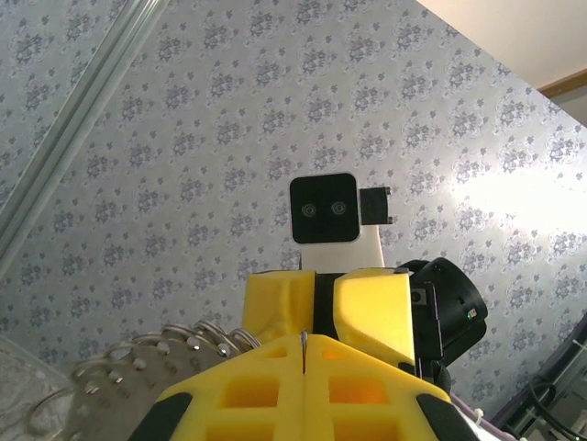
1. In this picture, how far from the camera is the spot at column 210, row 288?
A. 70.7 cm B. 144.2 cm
A
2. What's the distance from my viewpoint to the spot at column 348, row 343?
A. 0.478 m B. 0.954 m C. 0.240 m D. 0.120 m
D
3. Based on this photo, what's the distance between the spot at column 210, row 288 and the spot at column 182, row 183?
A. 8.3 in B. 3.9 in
A
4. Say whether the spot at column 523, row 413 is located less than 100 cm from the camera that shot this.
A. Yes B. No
A
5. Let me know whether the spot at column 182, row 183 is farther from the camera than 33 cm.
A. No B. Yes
B
